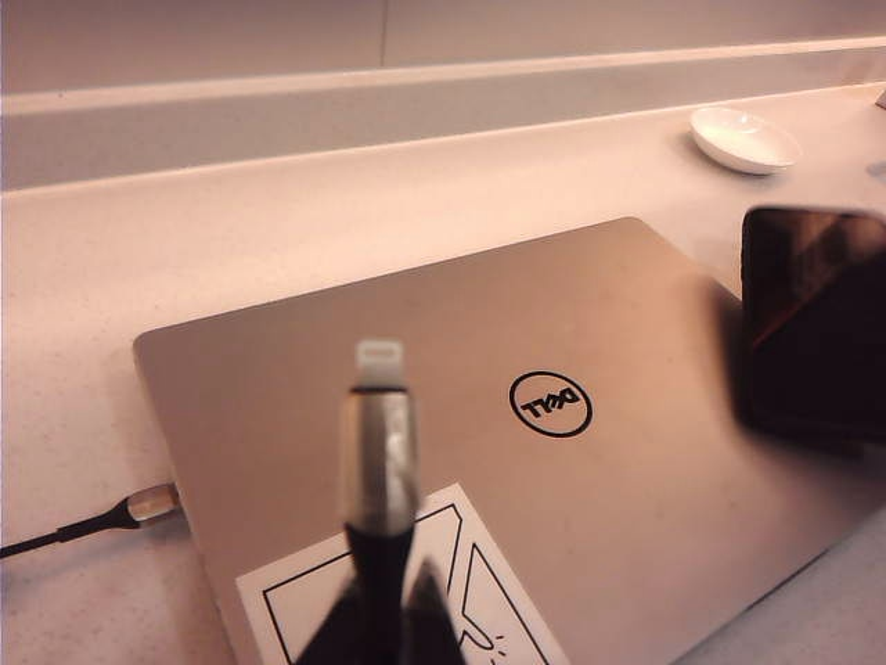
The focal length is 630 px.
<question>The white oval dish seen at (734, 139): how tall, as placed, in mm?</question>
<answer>18 millimeters.</answer>
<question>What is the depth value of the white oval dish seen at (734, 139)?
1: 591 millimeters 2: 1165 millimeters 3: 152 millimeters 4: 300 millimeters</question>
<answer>1: 591 millimeters</answer>
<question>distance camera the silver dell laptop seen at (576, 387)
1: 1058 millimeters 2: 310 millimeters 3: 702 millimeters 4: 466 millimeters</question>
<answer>2: 310 millimeters</answer>
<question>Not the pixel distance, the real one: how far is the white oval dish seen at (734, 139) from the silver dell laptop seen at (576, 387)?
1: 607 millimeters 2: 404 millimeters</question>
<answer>2: 404 millimeters</answer>
